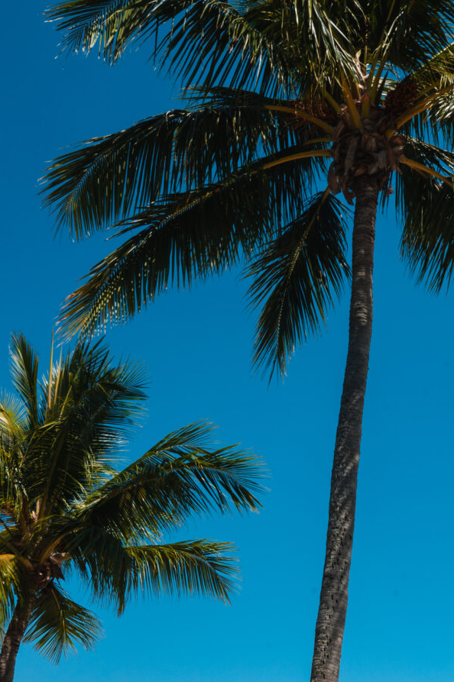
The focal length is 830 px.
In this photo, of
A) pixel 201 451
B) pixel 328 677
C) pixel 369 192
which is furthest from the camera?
pixel 201 451

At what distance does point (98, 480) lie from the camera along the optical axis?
10.6 m

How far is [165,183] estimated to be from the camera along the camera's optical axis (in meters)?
8.75

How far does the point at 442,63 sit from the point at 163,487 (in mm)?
5136

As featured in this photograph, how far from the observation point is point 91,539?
895 centimetres

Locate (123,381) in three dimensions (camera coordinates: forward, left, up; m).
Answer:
(10.60, 1.29, -0.54)

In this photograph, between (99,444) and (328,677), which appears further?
(99,444)

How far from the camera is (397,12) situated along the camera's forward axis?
7712 millimetres

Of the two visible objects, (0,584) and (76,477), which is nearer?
(0,584)

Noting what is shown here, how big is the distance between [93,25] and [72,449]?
170 inches

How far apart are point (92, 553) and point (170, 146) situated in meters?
4.39

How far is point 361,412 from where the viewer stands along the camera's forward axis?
715 cm

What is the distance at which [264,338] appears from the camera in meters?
9.52

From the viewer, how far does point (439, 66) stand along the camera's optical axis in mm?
7228

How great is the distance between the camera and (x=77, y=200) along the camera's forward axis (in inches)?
350

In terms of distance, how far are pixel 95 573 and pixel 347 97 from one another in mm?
5794

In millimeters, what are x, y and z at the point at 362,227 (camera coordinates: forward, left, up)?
(7741, -1240, 993)

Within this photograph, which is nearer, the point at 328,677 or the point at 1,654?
the point at 328,677

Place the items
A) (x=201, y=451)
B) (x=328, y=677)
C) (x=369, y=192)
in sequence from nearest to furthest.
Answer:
(x=328, y=677) → (x=369, y=192) → (x=201, y=451)

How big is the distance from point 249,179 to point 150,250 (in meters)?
1.22

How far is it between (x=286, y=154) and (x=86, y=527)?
4.49 meters

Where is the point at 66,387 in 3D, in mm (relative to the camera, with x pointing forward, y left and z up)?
(10542, 1987, -618)

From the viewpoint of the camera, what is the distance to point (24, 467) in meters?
9.62
